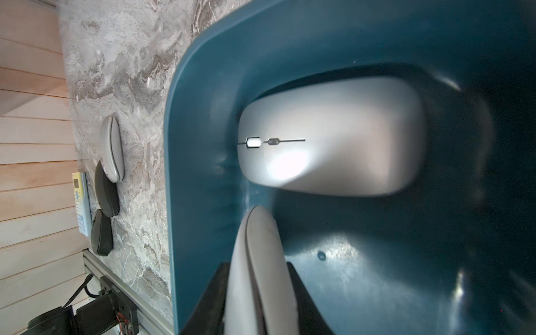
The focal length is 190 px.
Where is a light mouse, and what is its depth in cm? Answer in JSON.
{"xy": [113, 149], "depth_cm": 31.6}
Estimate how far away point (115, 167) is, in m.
0.32
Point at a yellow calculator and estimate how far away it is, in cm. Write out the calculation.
Location: (79, 200)
Edge pixels: (77, 172), (87, 236)
Size in pixels = √((87 - 77)² + (236 - 172)²) = 65 px
True size ≈ 16.2 cm
Distance = focal length × true size / size in pixels = 190 × 16.2 / 65 = 47.4 cm
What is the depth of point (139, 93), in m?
0.27
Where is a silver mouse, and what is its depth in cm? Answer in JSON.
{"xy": [333, 136], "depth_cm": 9.5}
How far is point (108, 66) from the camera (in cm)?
33.0
